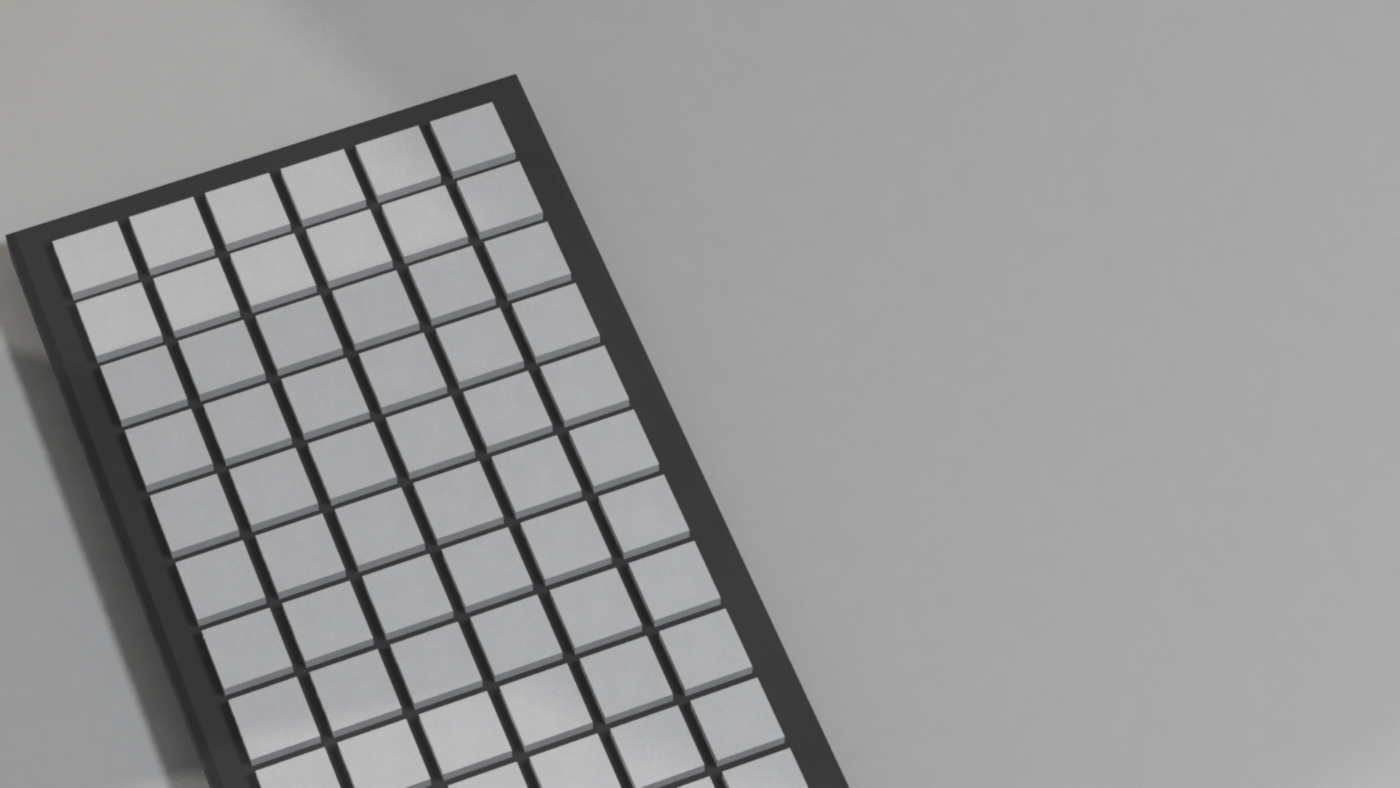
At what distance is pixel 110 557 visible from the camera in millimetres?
988

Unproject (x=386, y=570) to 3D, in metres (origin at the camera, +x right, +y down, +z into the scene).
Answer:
(-0.071, 0.040, 0.966)

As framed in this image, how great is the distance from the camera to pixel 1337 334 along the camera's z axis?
3.348ft

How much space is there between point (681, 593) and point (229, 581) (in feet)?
0.33

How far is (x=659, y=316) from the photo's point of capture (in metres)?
1.02

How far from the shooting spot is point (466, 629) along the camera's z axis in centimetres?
96.1

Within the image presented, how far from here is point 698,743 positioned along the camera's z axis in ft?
3.10

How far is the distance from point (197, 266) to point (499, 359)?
0.08m

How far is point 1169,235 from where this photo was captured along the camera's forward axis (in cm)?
103.6

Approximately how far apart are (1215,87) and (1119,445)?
4.27 inches

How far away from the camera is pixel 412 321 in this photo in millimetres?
1003

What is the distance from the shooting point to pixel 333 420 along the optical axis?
3.241 ft

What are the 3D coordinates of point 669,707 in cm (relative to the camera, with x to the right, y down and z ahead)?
(-0.7, 7.0, 95.0)

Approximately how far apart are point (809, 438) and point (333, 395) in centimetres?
11.2

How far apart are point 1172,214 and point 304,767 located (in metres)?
0.26

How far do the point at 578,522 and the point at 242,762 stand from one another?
0.310ft

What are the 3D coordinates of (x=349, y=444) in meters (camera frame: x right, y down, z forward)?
(-0.081, 0.012, 0.984)

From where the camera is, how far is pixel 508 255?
39.87 inches
